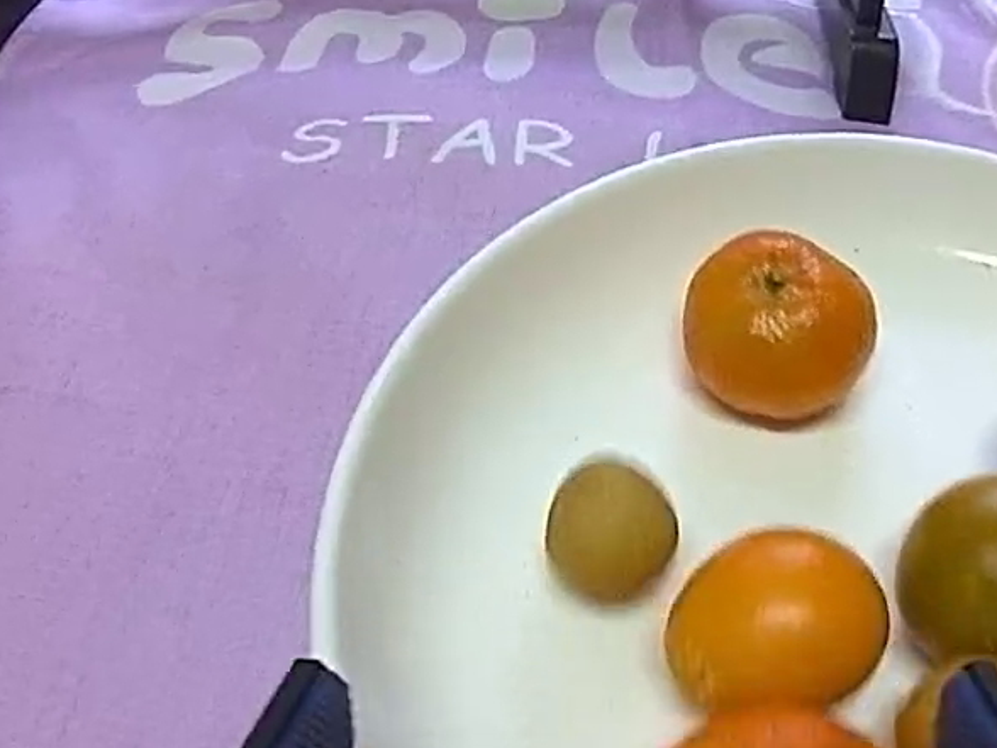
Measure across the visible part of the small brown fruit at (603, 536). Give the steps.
Physical span: about 2.7 cm
Edge pixels: (559, 581), (657, 483)
Span in the image = sqrt((657 - 559)^2 + (581 - 483)^2) = 139 px
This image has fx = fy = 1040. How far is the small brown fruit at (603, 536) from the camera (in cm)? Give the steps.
Distance = focal length * physical span / span in the image = 1040 * 2.7 / 139 = 20.2 cm
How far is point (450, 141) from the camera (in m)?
0.295
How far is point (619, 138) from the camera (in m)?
0.302
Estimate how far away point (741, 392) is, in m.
0.227
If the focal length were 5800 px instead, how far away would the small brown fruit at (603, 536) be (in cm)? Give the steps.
Distance = focal length * physical span / span in the image = 5800 * 2.7 / 139 = 112.7 cm
